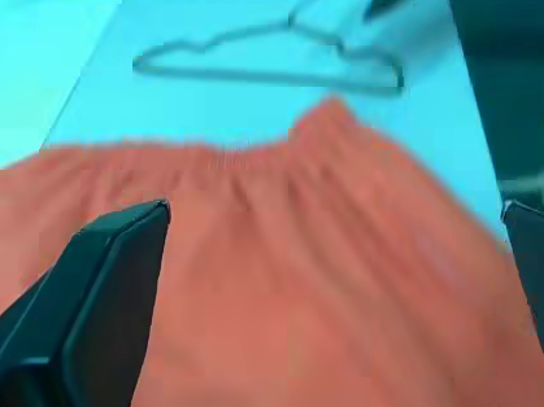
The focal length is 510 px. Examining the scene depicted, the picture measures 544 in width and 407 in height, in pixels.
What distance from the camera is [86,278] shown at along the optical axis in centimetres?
7.1

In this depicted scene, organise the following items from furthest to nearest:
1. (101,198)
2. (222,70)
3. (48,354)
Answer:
(222,70)
(101,198)
(48,354)

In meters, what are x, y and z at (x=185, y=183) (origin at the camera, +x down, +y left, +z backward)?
(-0.014, 0.060, -0.354)

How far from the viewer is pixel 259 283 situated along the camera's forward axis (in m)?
0.288

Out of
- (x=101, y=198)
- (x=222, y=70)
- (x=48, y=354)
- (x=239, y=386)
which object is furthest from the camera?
(x=222, y=70)

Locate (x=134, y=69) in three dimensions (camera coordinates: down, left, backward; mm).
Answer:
(-138, 140, -519)

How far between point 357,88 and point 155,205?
324 mm

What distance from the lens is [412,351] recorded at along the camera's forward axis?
0.235 m

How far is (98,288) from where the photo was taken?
7.0 centimetres

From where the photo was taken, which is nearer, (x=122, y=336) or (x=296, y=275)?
(x=122, y=336)

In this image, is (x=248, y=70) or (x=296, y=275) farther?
(x=248, y=70)

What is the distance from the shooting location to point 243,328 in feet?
0.911

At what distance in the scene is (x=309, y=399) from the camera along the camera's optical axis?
0.793ft

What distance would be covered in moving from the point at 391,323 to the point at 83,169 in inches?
10.08

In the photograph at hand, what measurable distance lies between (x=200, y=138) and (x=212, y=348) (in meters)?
0.193

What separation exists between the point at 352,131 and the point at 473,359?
158 millimetres

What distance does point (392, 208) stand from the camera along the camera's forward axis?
0.914 feet

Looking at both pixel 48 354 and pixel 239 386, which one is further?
pixel 239 386

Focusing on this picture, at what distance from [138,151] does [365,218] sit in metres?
0.194

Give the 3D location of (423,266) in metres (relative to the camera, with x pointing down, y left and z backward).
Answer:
(0.032, -0.076, -0.255)

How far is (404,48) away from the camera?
411 mm

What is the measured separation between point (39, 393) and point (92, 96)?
48.5 centimetres

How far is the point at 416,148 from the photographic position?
0.344 metres
